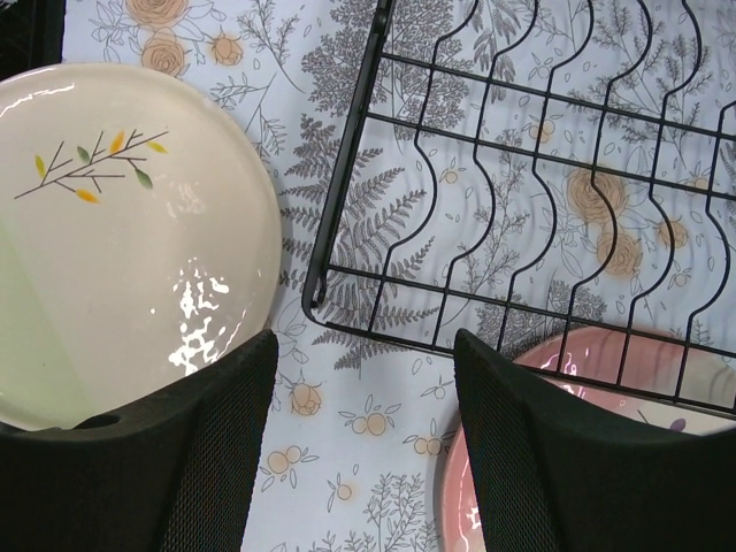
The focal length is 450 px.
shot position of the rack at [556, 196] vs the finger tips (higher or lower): higher
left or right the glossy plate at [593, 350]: right
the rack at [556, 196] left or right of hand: right
